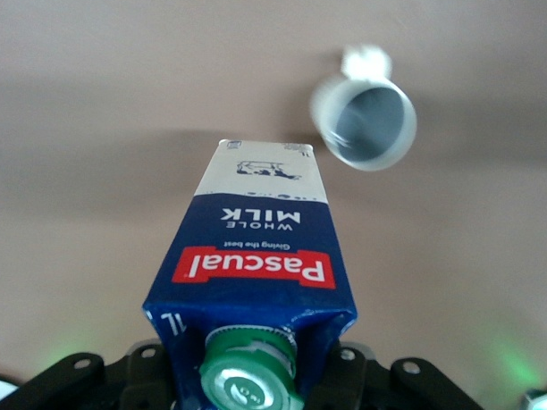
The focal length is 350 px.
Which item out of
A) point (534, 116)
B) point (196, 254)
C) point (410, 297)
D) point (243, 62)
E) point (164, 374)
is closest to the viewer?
point (164, 374)

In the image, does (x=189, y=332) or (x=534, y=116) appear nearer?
(x=189, y=332)

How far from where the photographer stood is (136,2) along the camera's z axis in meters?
0.355

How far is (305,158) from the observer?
0.229 meters

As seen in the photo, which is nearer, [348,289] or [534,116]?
[348,289]

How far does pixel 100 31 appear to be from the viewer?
36.5 cm

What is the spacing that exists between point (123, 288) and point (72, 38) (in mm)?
324

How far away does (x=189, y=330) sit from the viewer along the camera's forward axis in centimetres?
10.9

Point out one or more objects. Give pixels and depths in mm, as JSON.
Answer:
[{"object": "cup", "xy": [366, 125], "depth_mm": 414}, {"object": "dark blue carton", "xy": [258, 263], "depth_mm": 122}]

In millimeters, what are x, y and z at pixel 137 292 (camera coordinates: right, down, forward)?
(-197, 127, 503)

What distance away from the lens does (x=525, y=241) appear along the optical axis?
0.499 m

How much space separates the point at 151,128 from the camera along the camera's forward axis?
40.8 centimetres

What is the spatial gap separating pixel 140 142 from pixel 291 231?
1.079 ft

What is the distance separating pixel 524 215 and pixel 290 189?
0.459 m

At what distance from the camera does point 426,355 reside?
583 mm

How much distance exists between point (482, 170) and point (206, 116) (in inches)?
14.22

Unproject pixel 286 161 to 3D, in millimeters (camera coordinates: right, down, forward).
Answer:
(8, -28, 220)

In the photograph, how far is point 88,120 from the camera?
1.316ft
